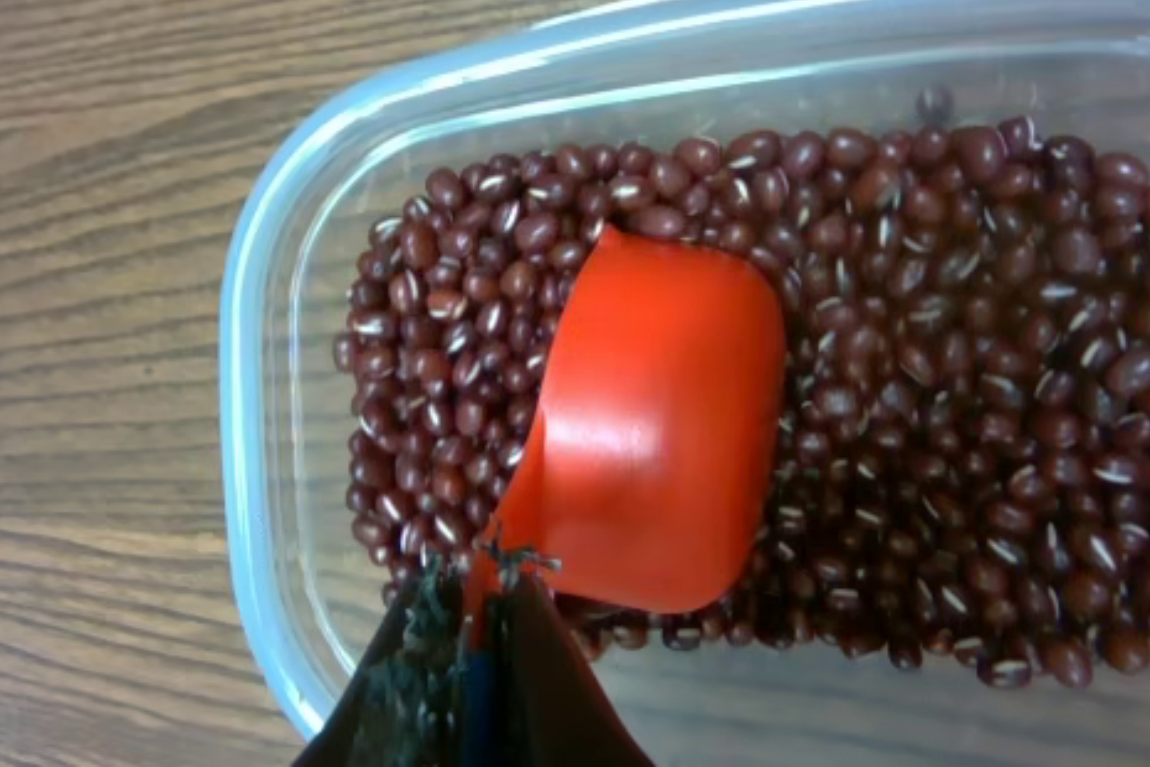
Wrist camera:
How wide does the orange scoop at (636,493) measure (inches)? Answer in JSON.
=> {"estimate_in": 1.4}
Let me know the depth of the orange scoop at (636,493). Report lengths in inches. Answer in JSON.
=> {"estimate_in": 4.4}
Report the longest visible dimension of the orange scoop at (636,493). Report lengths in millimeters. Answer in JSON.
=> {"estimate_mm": 55}
